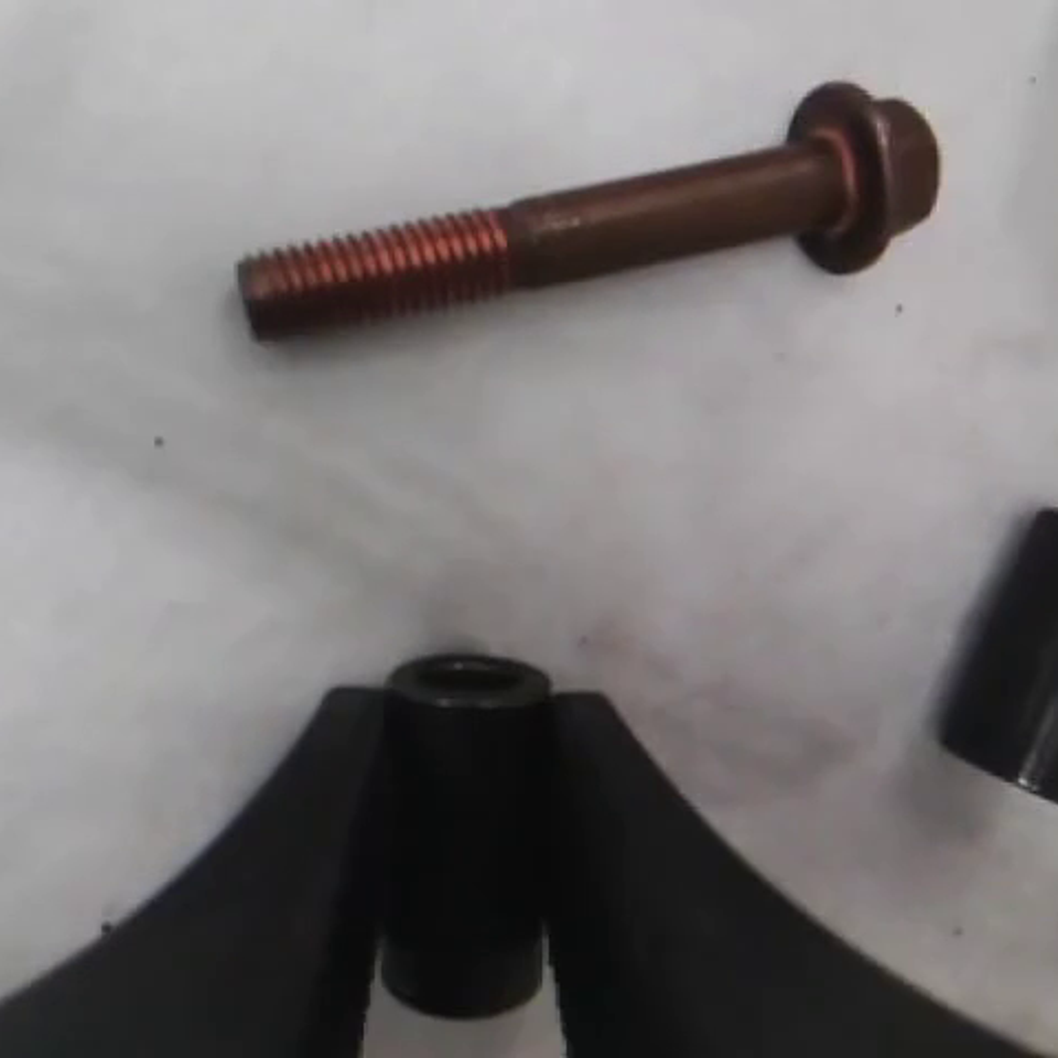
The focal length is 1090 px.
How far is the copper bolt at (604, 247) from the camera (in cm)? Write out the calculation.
Real size: about 6.5 cm
Edges: (353, 323), (936, 149)
Size in the image = sqrt((936 - 353)^2 + (323 - 149)^2) = 608 px
Depth = focal length * real size / size in the image = 1090 * 6.5 / 608 = 11.7 cm
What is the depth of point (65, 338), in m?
0.11
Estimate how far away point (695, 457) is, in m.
0.13
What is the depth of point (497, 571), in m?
0.13
